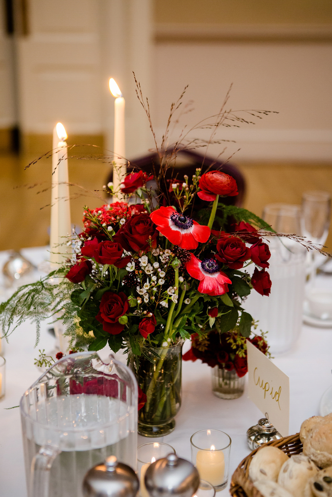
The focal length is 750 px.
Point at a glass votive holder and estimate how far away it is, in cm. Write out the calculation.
Pixel: (211, 456)
Opposite edges: (206, 430), (219, 490)
Apparent size = sqrt((219 - 206)**2 + (490 - 430)**2) = 61 px
Actual size ~ 8.6 cm
Distance from the camera = focal length * actual size / apparent size = 750 * 8.6 / 61 = 105.7 cm
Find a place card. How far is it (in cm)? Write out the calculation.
Pixel: (268, 388)
Opposite edges: (247, 340), (286, 435)
Apparent size = sqrt((286 - 247)**2 + (435 - 340)**2) = 103 px
Actual size ~ 15.7 cm
Distance from the camera = focal length * actual size / apparent size = 750 * 15.7 / 103 = 114.3 cm
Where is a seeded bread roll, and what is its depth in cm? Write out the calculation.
Pixel: (267, 464)
Opposite edges: (250, 478), (281, 450)
Apparent size = sqrt((281 - 250)**2 + (478 - 450)**2) = 42 px
Actual size ~ 5.3 cm
Distance from the camera = focal length * actual size / apparent size = 750 * 5.3 / 42 = 94.6 cm
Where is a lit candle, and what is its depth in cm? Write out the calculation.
Pixel: (59, 199)
Opposite edges: (57, 267), (59, 123)
Apparent size = sqrt((59 - 57)**2 + (267 - 123)**2) = 144 px
Actual size ~ 23.7 cm
Distance from the camera = focal length * actual size / apparent size = 750 * 23.7 / 144 = 123.4 cm
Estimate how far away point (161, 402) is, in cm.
113.2
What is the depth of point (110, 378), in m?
1.003
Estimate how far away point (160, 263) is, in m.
1.069
